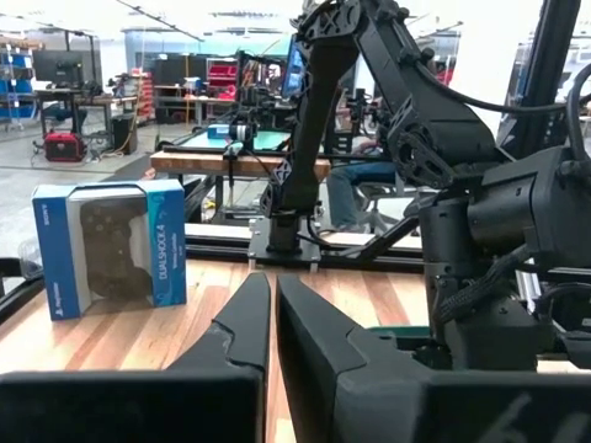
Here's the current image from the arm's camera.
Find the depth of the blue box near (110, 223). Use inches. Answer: Looks like 20.0 in.
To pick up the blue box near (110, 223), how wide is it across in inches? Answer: 6.9 in or so.
